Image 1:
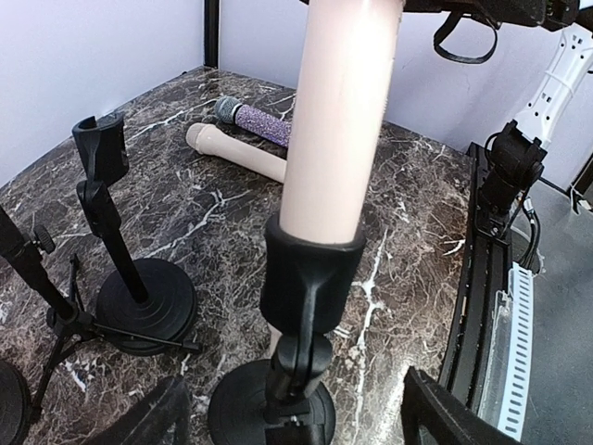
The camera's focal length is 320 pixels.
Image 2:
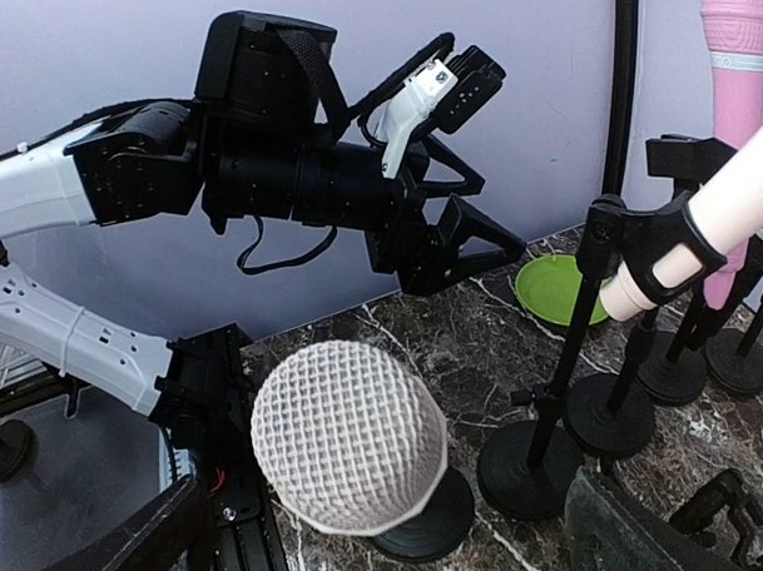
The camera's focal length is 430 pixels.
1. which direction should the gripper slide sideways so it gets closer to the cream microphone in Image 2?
Right
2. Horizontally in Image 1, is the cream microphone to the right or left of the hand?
Left
